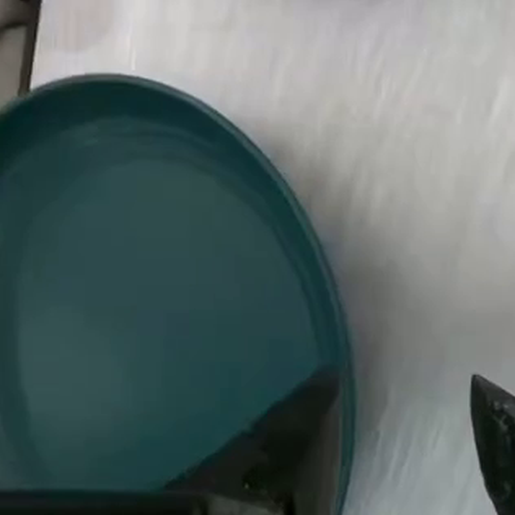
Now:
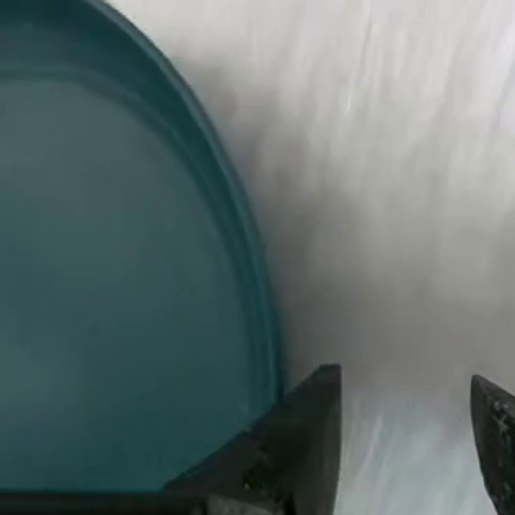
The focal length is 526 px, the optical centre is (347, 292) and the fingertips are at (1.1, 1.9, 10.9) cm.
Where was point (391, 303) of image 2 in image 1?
[425, 320]
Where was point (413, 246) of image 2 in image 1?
[444, 270]
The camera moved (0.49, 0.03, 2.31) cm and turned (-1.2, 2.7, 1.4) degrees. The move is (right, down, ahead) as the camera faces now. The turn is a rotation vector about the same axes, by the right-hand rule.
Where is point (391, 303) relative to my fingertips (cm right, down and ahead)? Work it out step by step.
In image 1: (425, 320)
Lens distortion: small, but the shift is too small to rely on once the turn is undone
Estimated depth ≈ 12.2 cm
Right of the camera = (x − centre x) × depth ÷ focal length = (391 − 347) × 12.2 ÷ 526 = 1.0 cm
Down from the camera = (y − centre y) × depth ÷ focal length = (303 − 292) × 12.2 ÷ 526 = 0.3 cm
From the fingertips = (right, down, depth) − fingertips = (1.0, 0.3, 12.2) − (1.1, 1.9, 10.9) = (-0.1, -1.6, 1.3) cm
Between the fingers? no
